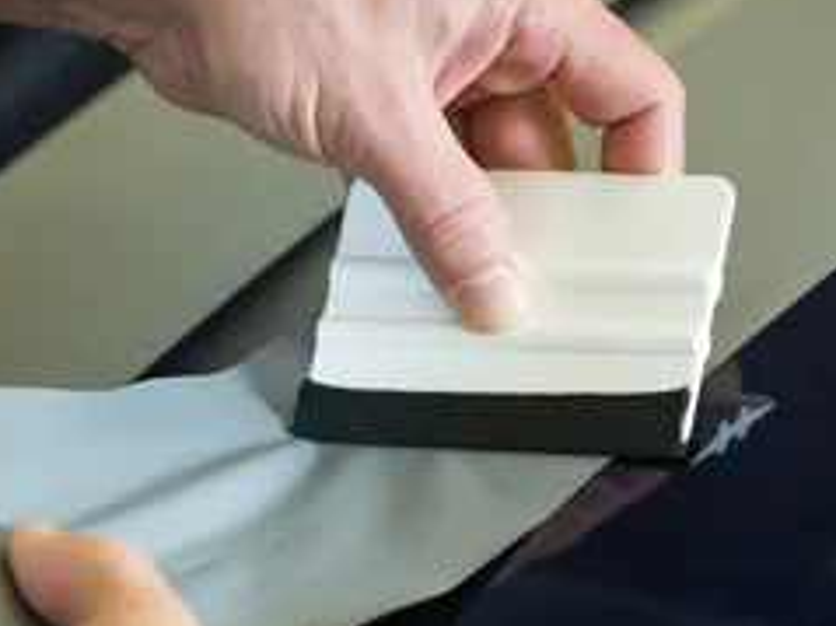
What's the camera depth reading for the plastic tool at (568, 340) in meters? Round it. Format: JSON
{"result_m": 0.83}
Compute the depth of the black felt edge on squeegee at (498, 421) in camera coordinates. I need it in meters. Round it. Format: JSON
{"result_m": 0.83}
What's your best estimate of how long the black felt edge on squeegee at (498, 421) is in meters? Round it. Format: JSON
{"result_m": 0.10}
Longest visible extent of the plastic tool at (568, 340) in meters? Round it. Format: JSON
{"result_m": 0.11}
